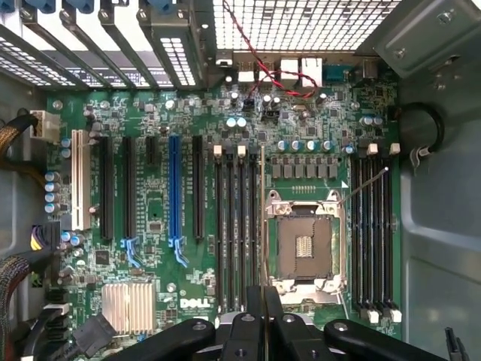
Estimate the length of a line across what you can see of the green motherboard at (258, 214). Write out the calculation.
Physical size ≈ 30.9 cm
Endpoints: (61, 226), (399, 207)
Size in the image = √((399 − 61)² + (226 − 207)²) = 339 px
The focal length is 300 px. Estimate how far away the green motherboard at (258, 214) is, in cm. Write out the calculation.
Depth = focal length × physical size ÷ size in the image = 300 × 30.9 ÷ 339 = 27.3 cm
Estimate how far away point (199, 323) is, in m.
0.094
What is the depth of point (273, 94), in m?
0.273
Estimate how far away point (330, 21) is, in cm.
19.3
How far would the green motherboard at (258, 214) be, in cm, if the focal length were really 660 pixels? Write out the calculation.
Depth = focal length × physical size ÷ size in the image = 660 × 30.9 ÷ 339 = 60.2 cm
